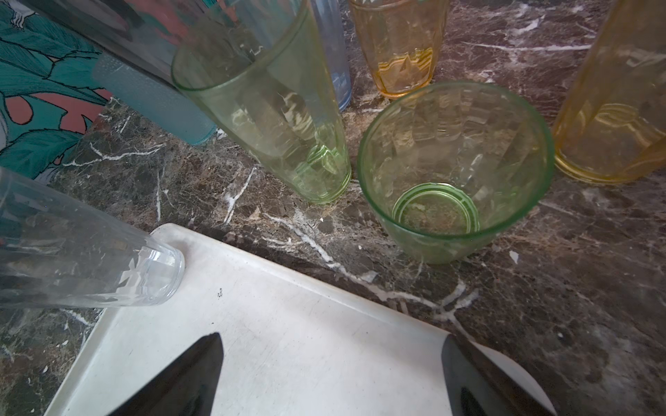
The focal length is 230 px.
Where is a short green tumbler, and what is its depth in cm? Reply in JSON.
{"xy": [456, 153], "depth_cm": 15.9}
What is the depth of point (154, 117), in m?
0.29
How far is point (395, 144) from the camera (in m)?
0.15
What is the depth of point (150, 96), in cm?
26.3
